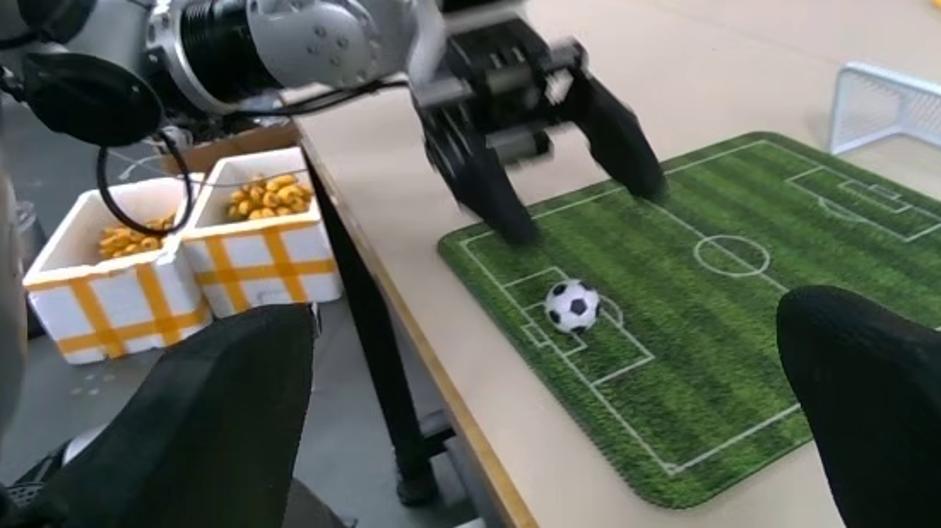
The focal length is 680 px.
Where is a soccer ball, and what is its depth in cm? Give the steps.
Location: (574, 306)
Edges: (546, 307), (599, 307)
Size in the image = 599 − 546 = 53 px
Actual size ≈ 2.2 cm
Depth = focal length × actual size ÷ size in the image = 680 × 2.2 ÷ 53 = 28.2 cm
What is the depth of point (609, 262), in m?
0.328
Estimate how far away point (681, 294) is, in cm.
30.1
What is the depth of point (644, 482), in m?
0.218
